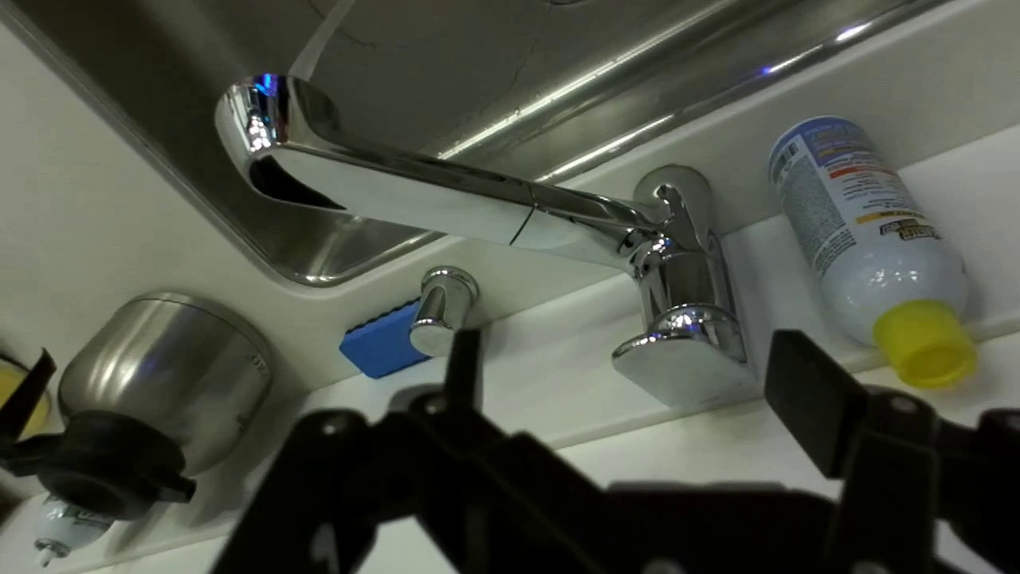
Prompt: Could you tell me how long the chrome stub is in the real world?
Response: 0.081 m

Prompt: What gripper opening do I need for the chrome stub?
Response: 0.042 m

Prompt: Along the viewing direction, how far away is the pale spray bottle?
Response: 0.306 m

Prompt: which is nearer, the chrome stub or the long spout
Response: The long spout

